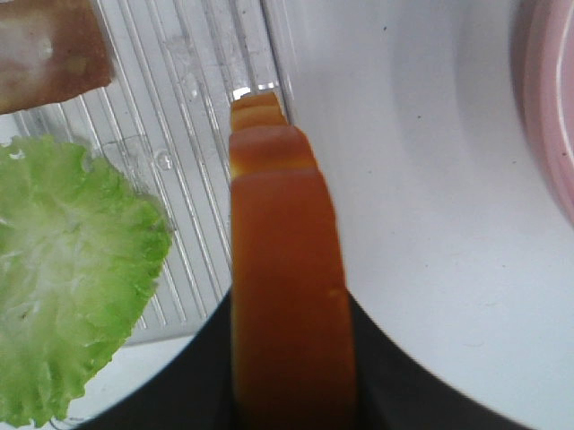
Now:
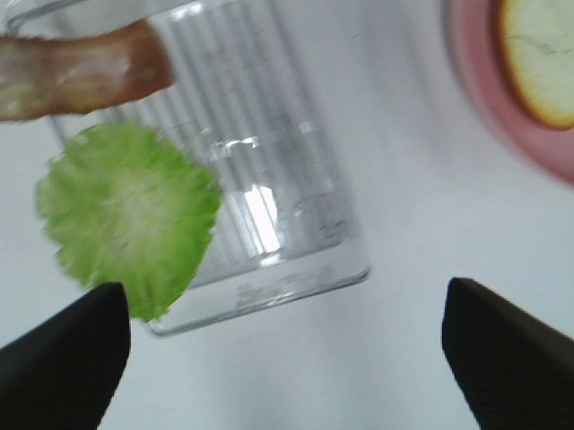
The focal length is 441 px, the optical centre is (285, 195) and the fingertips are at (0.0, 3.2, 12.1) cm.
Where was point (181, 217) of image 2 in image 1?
[114, 263]
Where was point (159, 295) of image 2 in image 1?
[71, 373]
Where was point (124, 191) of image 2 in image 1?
[30, 236]
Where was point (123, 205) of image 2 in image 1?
[26, 257]
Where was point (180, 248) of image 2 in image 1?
[111, 303]
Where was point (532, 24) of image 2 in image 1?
out of view
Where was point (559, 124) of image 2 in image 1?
out of view
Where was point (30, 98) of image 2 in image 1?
out of view
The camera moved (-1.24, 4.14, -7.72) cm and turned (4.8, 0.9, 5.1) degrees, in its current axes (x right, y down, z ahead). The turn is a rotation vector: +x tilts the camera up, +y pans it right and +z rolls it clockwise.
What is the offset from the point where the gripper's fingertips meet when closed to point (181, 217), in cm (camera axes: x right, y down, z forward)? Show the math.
In image 1: (114, 263)
Lens distortion: small
Corrected for the turn = (114, 263) rotated by (-4.8, -0.9, -5.1) degrees = (111, 318)
Parallax in y = 318 − 217 = 101 px
Pixels from centre = 318 − 195 = 123 px
Depth = (focal length × move down − pixels from centre × move ahead) ÷ parallax = (441 × 4.14 − 123 × (-7.72)) ÷ 101 = (1825.74 − (-949.56)) ÷ 101 = 2775.3 ÷ 101 = 27.5 cm
Right of the camera = (x − centre x) × depth ÷ focal length = (181 − 285) × 27.5 ÷ 441 = -6.5 cm
Down from the camera = (y − centre y) × depth ÷ focal length = (217 − 195) × 27.5 ÷ 441 = 1.4 cm
From the fingertips = (right, down, depth) − fingertips = (-6.5, 1.4, 27.5) − (0.0, 3.2, 12.1) = (-6.5, -1.8, 15.4) cm
Between the fingers? no
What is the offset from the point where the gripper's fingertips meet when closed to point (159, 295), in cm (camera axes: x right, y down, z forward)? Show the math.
In image 1: (71, 373)
Lens distortion: small
Corrected for the turn = (71, 373) rotated by (-4.8, -0.9, -5.1) degrees = (73, 439)
Parallax in y = 439 − 295 = 144 px
Pixels from centre = 439 − 195 = 244 px
Depth = (focal length × move down − pixels from centre × move ahead) ÷ parallax = (441 × 4.14 − 244 × (-7.72)) ÷ 144 = (1825.74 − (-1883.68)) ÷ 144 = 3709.42 ÷ 144 = 25.8 cm
Right of the camera = (x − centre x) × depth ÷ focal length = (159 − 285) × 25.8 ÷ 441 = -7.4 cm
Down from the camera = (y − centre y) × depth ÷ focal length = (295 − 195) × 25.8 ÷ 441 = 5.9 cm
From the fingertips = (right, down, depth) − fingertips = (-7.4, 5.9, 25.8) − (0.0, 3.2, 12.1) = (-7.4, 2.7, 13.7) cm
Between the fingers? no
